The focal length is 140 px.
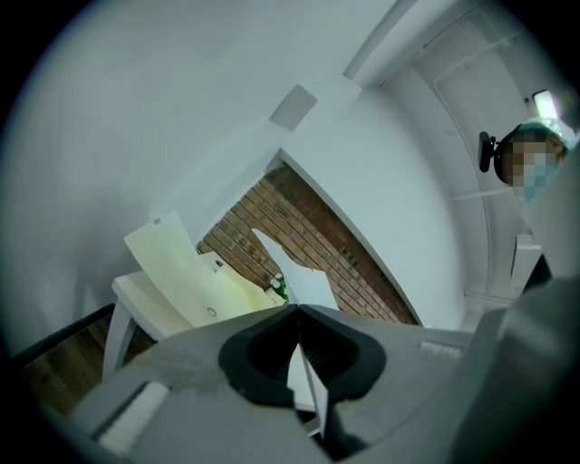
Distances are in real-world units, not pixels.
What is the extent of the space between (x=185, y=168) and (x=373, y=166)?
1006 mm

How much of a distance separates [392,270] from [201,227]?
1239 millimetres

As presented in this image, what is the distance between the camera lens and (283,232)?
0.801 meters

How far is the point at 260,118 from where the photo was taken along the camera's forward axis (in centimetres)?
52.9

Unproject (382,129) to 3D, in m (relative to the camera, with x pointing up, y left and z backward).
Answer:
(0.811, -0.691, -0.779)

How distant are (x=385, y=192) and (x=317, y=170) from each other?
0.501m

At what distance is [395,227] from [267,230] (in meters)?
0.860

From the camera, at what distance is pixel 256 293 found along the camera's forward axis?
1.894 feet

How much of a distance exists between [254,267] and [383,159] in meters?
1.118

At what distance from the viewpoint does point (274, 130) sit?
596 millimetres

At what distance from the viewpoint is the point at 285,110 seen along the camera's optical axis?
54.5cm

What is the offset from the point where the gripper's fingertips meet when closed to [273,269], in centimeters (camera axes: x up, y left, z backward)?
(-14.9, 11.9, -67.2)

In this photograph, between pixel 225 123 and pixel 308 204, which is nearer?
pixel 225 123

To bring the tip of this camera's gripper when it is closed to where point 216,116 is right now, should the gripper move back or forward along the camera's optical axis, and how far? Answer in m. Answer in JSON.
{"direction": "forward", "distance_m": 0.220}

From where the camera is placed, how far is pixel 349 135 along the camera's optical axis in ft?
2.364

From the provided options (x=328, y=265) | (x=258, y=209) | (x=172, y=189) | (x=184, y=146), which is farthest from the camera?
(x=328, y=265)

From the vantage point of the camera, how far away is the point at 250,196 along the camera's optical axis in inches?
29.75

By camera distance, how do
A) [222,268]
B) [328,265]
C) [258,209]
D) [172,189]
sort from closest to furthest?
[172,189] → [222,268] → [258,209] → [328,265]

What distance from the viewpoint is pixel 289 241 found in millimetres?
809

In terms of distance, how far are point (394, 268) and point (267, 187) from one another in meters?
1.028

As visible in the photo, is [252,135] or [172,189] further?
[252,135]

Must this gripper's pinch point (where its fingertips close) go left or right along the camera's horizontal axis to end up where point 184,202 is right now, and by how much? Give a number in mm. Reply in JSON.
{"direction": "left", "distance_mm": 444}

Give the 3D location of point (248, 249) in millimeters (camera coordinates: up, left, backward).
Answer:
(-83, 245, -749)

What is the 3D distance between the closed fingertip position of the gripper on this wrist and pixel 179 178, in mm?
551

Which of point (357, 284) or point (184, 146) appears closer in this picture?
point (184, 146)

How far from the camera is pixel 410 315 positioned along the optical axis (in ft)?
3.731

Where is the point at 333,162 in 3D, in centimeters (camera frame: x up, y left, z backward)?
(40.9, -22.9, -70.4)
